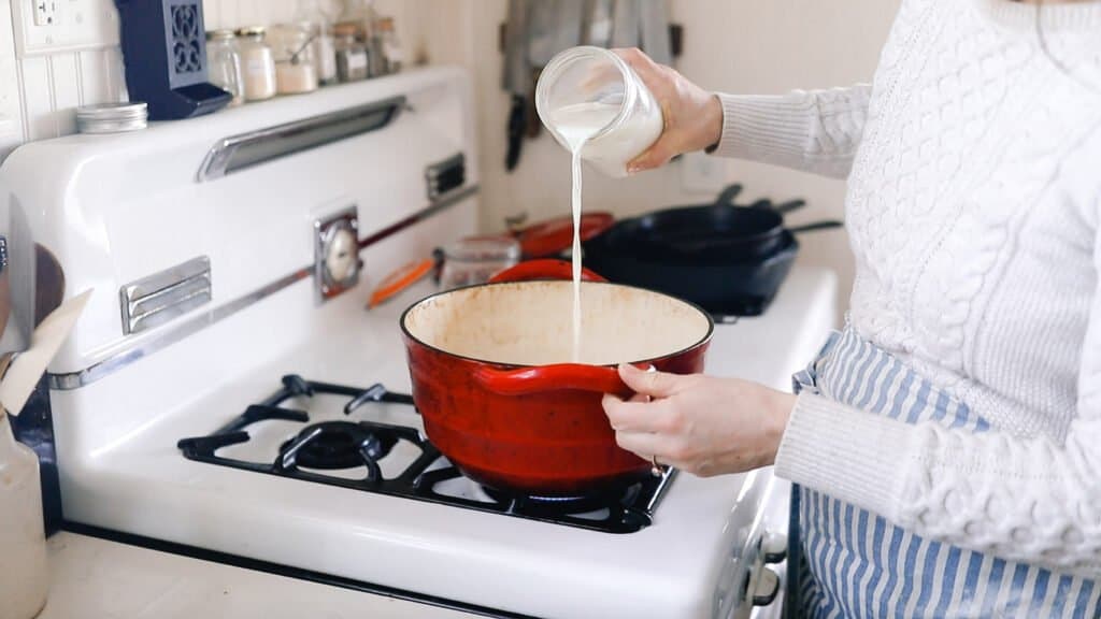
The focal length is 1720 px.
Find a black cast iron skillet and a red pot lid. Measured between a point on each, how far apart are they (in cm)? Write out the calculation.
Black cast iron skillet: at (703, 254), depth: about 178.0 cm
Red pot lid: at (560, 233), depth: about 188.6 cm
Difference in the image plane: about 15.0 cm
Depth difference = 188.6 - 178.0 = 10.6 cm
Total distance = sqrt(difference in the image plane^2 + depth difference^2) = sqrt(15.0^2 + 10.6^2) = 18.4 cm
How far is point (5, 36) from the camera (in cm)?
135.3
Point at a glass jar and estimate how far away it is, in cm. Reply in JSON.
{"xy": [598, 106], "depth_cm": 142.3}
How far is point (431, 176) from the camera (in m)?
1.909
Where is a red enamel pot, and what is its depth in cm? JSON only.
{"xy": [535, 377], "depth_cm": 127.3}
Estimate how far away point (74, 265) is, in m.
1.367
